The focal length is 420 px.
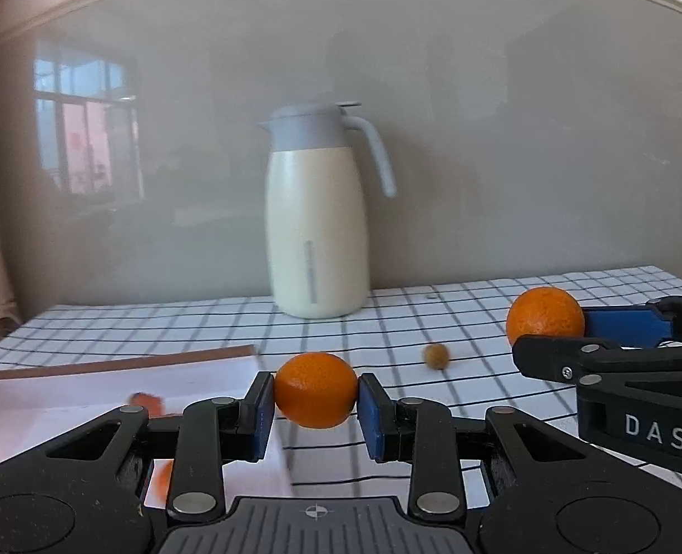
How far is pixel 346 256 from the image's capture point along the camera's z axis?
0.530 meters

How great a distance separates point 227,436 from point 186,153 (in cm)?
59.0

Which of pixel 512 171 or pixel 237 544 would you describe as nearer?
pixel 237 544

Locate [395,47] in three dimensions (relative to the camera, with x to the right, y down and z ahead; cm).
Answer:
(8.7, -35.0, 56.4)

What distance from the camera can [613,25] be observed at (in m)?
0.547

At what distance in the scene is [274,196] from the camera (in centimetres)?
52.1

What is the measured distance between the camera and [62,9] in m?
0.510

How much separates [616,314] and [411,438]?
5.16 inches

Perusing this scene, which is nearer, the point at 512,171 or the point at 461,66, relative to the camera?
the point at 461,66

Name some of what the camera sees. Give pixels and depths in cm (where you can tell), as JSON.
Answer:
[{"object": "small brown round fruit", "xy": [435, 356], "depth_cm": 39.7}, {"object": "orange tangerine", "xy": [316, 390], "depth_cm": 14.0}, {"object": "table", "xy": [484, 400]}, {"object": "shallow white box", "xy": [56, 389], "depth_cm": 32.5}]

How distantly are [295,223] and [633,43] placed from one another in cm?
73.8

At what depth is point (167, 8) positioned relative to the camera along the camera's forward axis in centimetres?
53.1

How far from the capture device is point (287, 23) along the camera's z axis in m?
0.549

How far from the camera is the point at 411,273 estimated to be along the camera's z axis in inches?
25.88

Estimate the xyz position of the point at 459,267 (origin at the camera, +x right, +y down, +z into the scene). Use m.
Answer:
(0.192, -0.015, 0.657)

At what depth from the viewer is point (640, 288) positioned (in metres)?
0.554

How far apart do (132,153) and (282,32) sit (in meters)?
0.306
